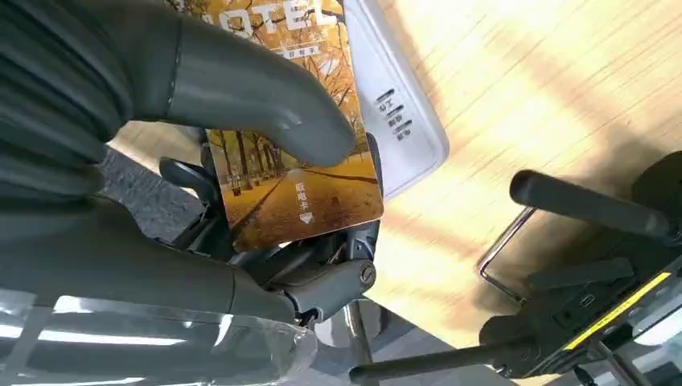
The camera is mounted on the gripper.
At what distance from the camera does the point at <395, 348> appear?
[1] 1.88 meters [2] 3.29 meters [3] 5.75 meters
1
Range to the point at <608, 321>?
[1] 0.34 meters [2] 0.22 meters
2
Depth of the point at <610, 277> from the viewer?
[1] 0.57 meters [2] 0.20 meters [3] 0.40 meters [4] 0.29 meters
2
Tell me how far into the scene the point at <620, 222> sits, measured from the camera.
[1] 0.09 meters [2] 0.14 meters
2
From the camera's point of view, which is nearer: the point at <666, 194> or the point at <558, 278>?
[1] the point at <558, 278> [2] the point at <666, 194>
2
